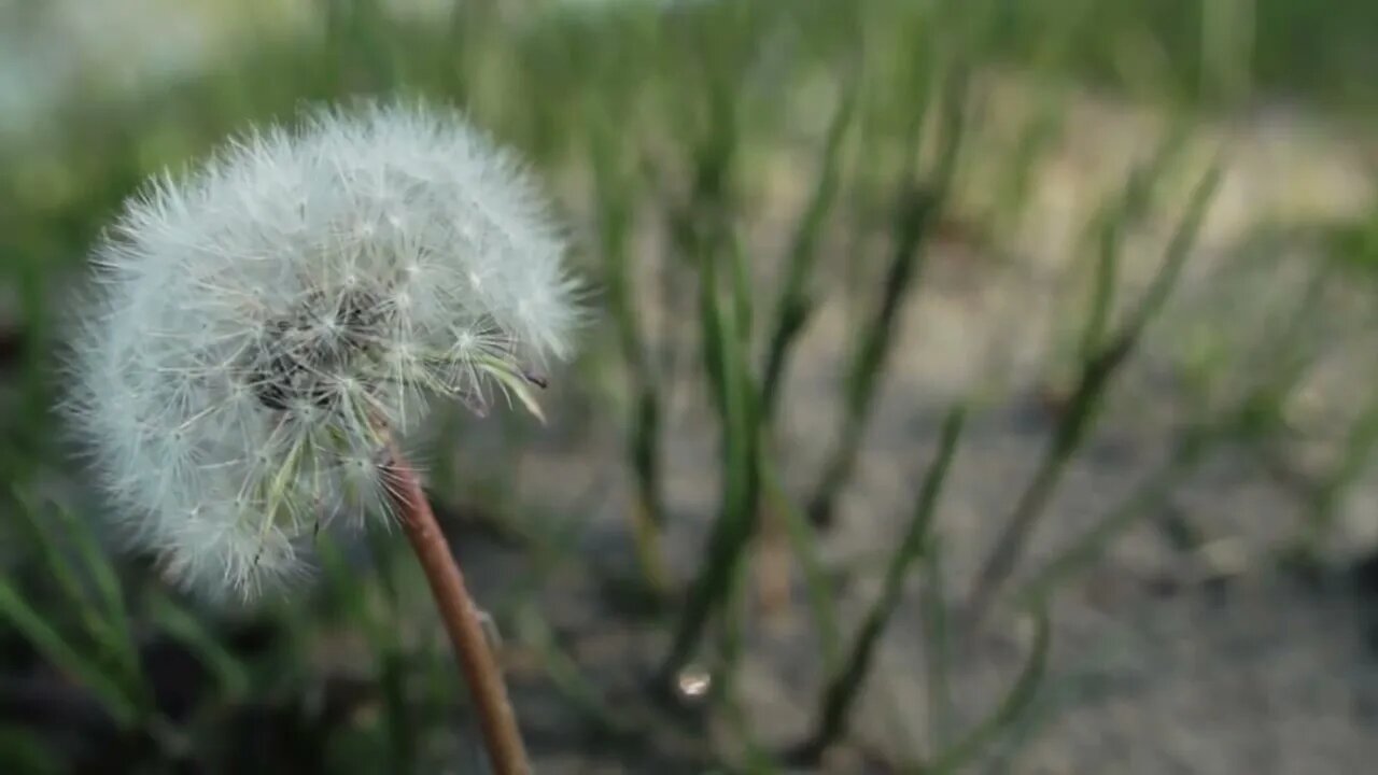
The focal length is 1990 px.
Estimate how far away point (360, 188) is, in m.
0.156
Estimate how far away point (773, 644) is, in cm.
20.1
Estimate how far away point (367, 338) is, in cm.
14.8
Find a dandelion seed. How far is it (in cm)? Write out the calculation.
Position in the image: (305, 328)
Edges: (107, 490), (511, 158)
Size in the image = sqrt((511 - 107)^2 + (490 - 158)^2) = 523 px
Actual size: about 4.0 cm
Distance = focal length * actual size / size in the image = 1990 * 4.0 / 523 = 15.2 cm
